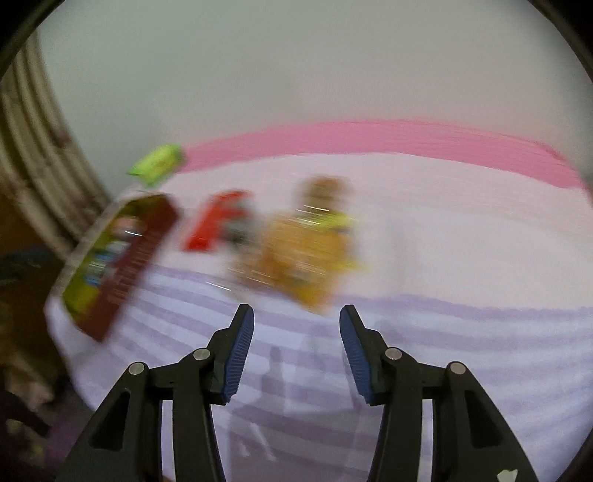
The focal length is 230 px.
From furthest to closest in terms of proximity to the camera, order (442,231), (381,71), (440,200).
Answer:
(381,71), (440,200), (442,231)

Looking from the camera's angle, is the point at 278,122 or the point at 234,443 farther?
the point at 278,122

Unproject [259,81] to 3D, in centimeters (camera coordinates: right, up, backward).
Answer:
(-7.9, 37.1, -39.3)

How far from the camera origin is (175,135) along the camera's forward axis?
0.542 m

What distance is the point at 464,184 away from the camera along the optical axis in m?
0.234

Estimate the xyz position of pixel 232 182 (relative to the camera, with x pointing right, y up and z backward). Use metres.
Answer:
(-0.104, 0.114, -0.356)

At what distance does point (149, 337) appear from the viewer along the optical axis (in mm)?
192

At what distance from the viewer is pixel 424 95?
321mm

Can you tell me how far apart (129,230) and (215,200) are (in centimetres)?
18.4

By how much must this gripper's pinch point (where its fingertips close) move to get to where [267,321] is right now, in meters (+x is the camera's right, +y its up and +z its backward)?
(-0.024, -0.021, -0.052)

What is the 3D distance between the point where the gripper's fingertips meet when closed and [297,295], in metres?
0.058

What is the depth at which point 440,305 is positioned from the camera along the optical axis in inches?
5.87

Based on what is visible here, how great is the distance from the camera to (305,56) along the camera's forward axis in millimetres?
329

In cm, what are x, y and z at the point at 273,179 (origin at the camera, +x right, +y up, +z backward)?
(-3.4, 10.9, -33.0)

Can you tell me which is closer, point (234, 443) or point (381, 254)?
point (234, 443)

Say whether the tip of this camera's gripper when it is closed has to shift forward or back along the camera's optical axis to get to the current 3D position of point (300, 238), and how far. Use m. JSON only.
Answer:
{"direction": "forward", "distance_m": 0.058}

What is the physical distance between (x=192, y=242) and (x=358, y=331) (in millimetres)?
239

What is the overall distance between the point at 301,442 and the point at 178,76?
70.0 cm

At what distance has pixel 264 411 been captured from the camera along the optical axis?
0.433 ft

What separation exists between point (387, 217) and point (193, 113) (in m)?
0.553

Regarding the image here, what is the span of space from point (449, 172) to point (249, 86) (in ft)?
1.434

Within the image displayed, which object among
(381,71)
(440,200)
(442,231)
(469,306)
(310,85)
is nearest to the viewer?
(469,306)

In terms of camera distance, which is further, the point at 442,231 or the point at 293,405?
the point at 442,231

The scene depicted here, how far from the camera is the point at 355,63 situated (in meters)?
0.319

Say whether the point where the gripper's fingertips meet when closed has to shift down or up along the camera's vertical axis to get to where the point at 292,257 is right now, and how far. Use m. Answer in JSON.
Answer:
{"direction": "up", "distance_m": 0.032}

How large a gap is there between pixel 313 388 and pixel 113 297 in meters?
0.248

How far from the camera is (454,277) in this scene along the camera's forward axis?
16.3cm
